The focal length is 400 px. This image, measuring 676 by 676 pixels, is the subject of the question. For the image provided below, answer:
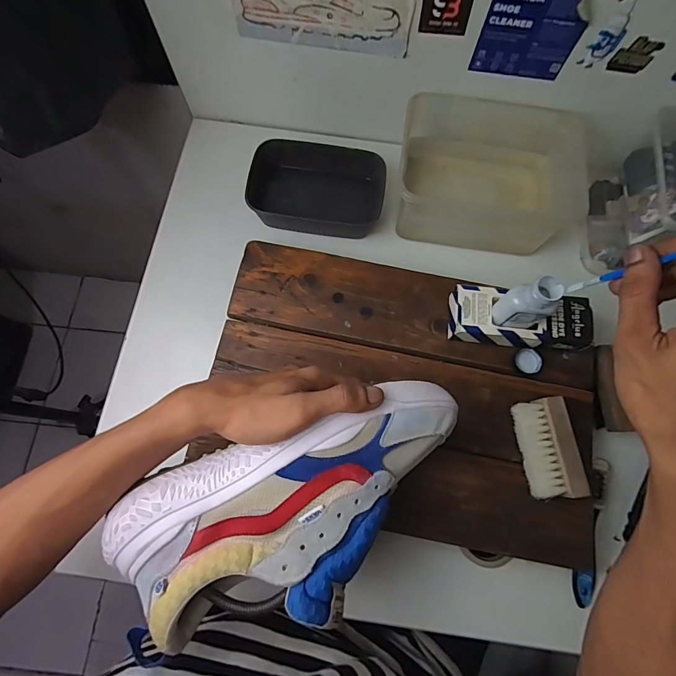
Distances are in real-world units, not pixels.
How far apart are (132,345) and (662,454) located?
51.9 centimetres

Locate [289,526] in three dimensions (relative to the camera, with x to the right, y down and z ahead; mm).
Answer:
(-36, 138, 291)

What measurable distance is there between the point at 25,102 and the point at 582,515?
0.702 m

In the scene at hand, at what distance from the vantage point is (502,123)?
0.511m

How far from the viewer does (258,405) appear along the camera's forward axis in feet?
0.921

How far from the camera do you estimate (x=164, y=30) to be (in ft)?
1.528

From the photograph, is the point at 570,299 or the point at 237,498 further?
the point at 570,299

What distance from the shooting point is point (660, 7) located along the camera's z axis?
37.4 centimetres

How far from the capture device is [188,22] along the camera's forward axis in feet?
1.467

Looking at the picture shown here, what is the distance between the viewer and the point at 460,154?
1.789ft

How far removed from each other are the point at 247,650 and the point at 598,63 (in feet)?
2.219

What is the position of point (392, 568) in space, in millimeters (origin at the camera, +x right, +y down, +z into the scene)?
(62, 261, 451)

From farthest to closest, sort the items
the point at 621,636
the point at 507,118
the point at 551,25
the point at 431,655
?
1. the point at 507,118
2. the point at 431,655
3. the point at 551,25
4. the point at 621,636

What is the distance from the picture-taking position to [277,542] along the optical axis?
0.288 metres

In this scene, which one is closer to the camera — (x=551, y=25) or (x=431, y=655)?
(x=551, y=25)

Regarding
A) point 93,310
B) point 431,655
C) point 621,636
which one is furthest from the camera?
point 93,310

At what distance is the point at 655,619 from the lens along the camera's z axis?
0.813 feet

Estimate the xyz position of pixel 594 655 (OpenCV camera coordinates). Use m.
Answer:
(0.186, 0.231, 0.288)

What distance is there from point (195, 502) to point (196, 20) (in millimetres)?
502

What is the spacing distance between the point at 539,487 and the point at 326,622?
0.238 meters

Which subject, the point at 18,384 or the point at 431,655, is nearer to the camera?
the point at 431,655

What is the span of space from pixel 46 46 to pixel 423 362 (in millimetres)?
513

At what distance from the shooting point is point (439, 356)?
0.440 metres
